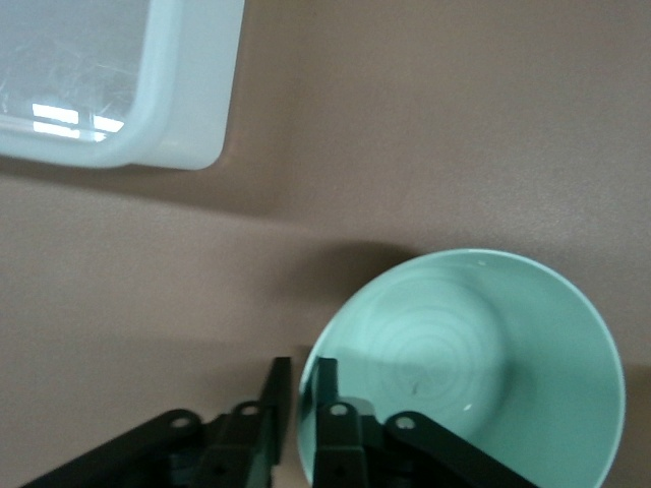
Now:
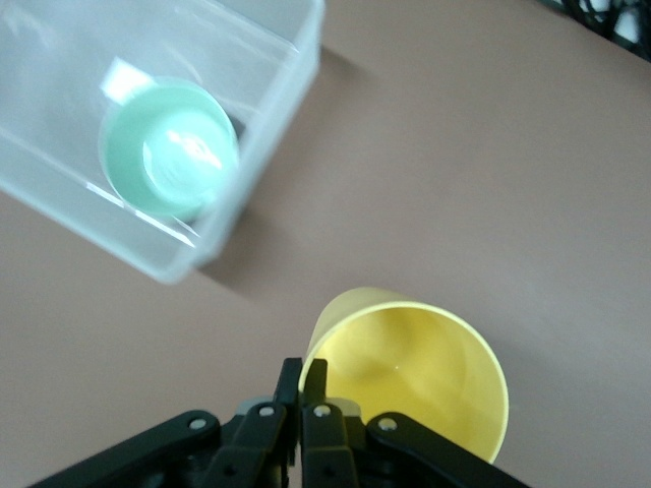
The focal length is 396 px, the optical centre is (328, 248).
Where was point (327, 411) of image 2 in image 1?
on the gripper
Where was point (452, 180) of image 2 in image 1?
out of view
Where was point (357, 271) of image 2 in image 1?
[533, 96]
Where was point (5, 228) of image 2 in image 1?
out of view
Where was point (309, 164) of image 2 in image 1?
out of view
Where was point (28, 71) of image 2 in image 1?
out of view
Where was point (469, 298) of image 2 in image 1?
out of view
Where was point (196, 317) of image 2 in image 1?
[237, 311]
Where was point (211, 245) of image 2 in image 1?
[215, 134]
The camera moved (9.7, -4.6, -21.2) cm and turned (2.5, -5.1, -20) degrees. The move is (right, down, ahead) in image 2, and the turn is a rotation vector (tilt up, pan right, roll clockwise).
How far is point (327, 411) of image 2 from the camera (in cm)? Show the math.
Match in image 1: it moves with the camera, so can't triangulate
Depth by eye ≈ 11.8 cm
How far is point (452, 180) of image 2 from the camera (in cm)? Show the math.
Match in image 1: out of view, so can't triangulate
Depth by eye ≈ 37.5 cm
